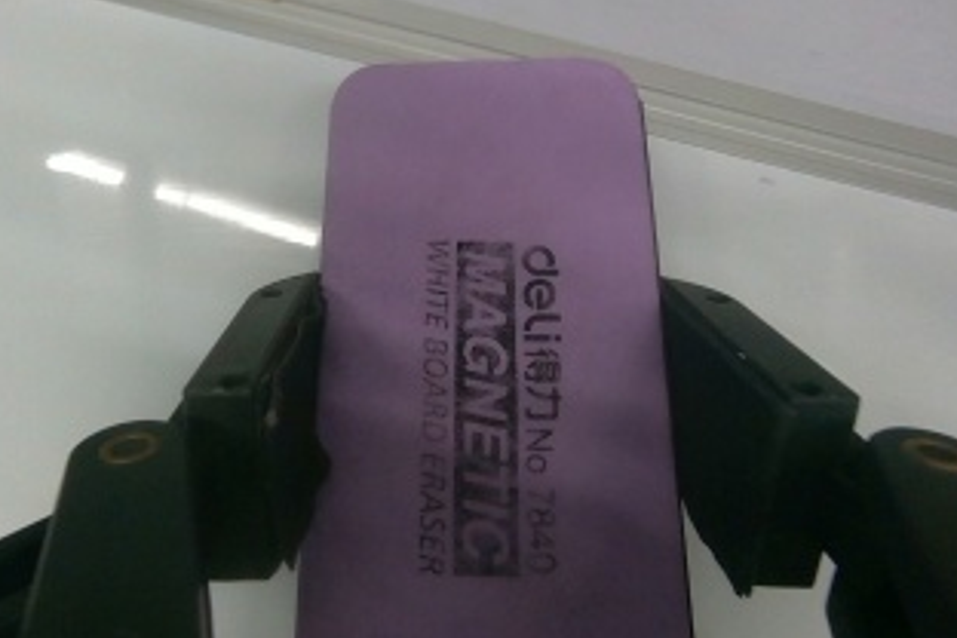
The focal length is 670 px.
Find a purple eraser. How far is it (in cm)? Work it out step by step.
Pixel: (495, 544)
Edges: (323, 361), (661, 361)
Size in pixels = 661 − 323 = 338 px
Actual size ≈ 4.3 cm
Depth = focal length × actual size / size in pixels = 670 × 4.3 / 338 = 8.5 cm
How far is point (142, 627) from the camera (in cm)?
4.7
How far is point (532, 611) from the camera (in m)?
0.08
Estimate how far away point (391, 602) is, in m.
0.08
